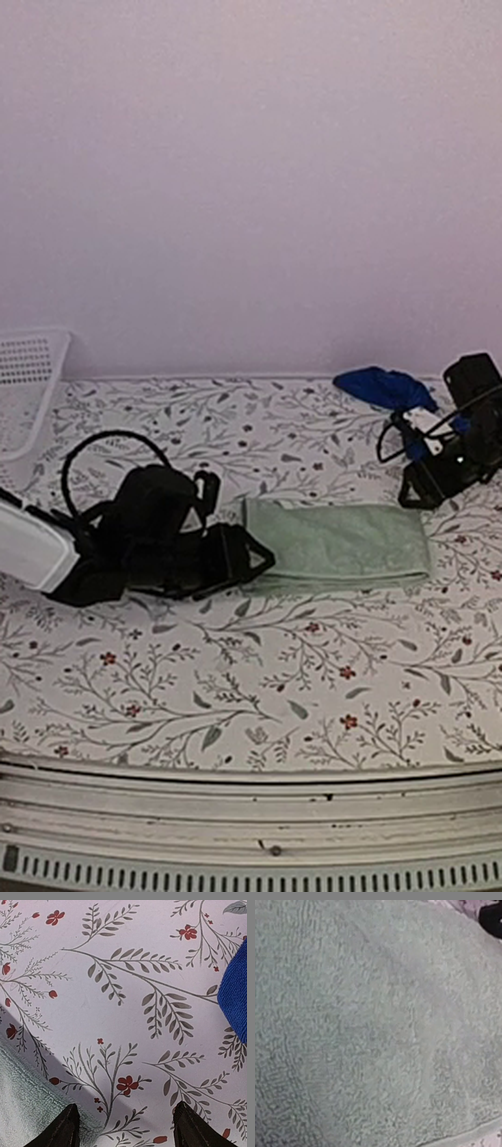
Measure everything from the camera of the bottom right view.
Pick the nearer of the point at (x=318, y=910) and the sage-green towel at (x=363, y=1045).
point at (x=318, y=910)
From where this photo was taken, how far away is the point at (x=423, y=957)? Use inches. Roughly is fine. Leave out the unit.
8
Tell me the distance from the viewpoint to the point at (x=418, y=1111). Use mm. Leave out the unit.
172
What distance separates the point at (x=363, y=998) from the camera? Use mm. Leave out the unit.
152
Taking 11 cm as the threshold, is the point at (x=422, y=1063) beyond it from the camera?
yes
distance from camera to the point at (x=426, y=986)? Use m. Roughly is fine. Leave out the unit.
0.19
